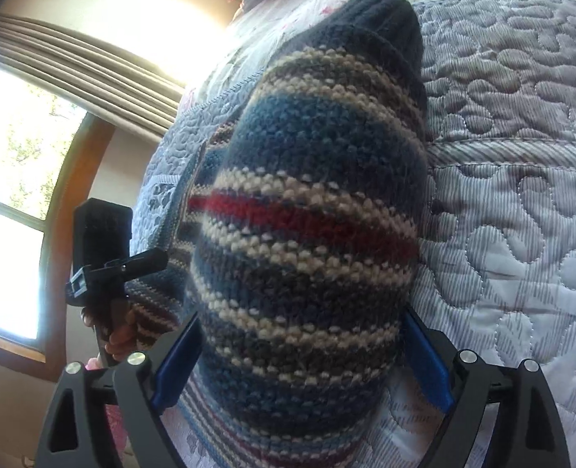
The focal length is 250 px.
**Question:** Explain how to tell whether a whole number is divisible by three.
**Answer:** Add up its digits and check whether the sum is divisible by three.

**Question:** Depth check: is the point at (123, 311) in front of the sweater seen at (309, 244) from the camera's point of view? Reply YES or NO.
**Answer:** NO.

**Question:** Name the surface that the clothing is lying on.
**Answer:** a grey quilted bedspread

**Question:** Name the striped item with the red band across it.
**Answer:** a knitted sweater

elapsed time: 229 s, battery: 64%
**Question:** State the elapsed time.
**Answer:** 229 s

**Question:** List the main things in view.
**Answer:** striped knitwear, quilted bedding, a window, a hand holding a black device

